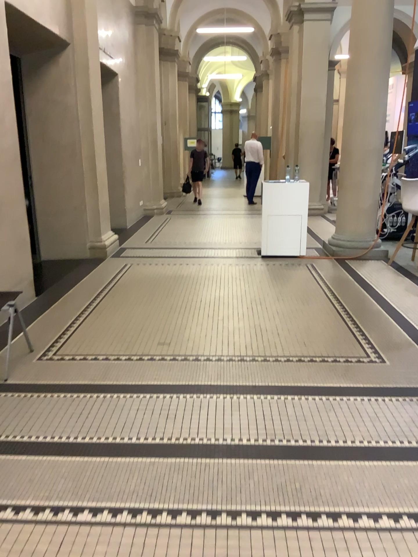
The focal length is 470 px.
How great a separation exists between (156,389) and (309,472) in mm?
1095

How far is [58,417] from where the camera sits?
101 inches

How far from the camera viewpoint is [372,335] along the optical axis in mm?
3668

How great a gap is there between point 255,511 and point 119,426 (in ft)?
2.98

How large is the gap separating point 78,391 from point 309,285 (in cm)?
290

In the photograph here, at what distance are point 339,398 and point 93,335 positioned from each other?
1969 millimetres

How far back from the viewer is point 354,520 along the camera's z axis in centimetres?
184

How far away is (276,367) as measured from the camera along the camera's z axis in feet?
10.3

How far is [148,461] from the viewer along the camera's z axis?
2.20 m

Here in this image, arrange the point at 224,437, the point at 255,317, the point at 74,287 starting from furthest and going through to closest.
the point at 74,287
the point at 255,317
the point at 224,437

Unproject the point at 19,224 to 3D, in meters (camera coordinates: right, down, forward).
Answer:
(-1.71, -0.44, 4.22)

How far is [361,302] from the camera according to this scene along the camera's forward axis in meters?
4.44

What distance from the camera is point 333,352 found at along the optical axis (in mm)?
3367

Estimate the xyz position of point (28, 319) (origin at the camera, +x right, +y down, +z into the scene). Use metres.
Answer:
(-1.59, 0.42, 4.11)

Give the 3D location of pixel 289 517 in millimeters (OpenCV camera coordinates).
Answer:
(323, 975, 1850)

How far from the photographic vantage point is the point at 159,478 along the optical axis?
209cm

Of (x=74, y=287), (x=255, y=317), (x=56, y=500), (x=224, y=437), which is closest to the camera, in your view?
(x=56, y=500)

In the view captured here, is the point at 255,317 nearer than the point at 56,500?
No

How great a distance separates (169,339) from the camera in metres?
3.64

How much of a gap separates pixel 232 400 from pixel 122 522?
105 centimetres

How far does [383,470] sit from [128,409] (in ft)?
4.48
